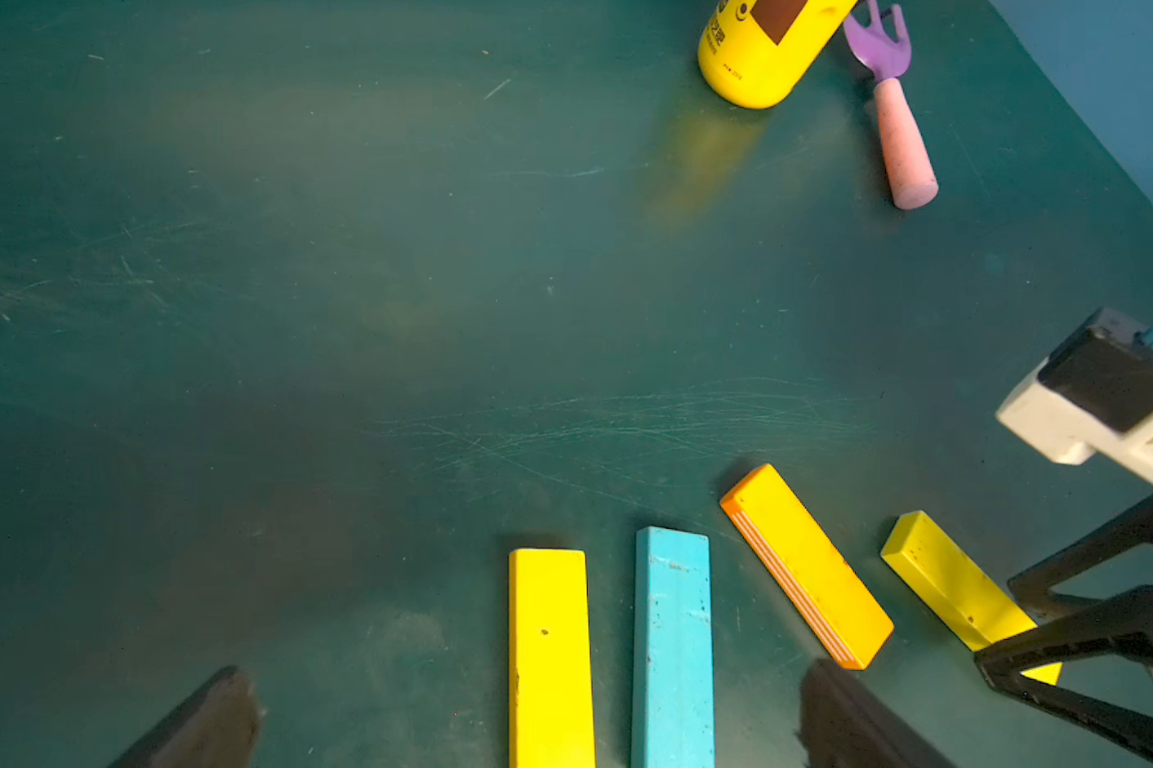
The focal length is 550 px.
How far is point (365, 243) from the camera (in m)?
0.267
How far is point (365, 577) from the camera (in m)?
0.214
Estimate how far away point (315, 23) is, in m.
0.313
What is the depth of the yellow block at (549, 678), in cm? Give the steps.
True span: about 3.0 cm
Edge pixels: (510, 679), (590, 678)
Span in pixels = sqrt((590 - 510)^2 + (679 - 678)^2) = 80 px
Depth = focal length * true span / span in pixels = 550 * 3.0 / 80 = 20.6 cm
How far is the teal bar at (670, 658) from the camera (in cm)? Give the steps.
True span: about 3.1 cm
Edge pixels: (635, 658), (711, 658)
Span in pixels = 711 - 635 = 76 px
Depth = focal length * true span / span in pixels = 550 * 3.1 / 76 = 22.4 cm
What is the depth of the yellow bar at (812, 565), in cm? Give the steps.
True span: about 3.0 cm
Edge pixels: (783, 588), (836, 548)
Span in pixels = sqrt((836 - 783)^2 + (588 - 548)^2) = 66 px
Depth = focal length * true span / span in pixels = 550 * 3.0 / 66 = 25.0 cm
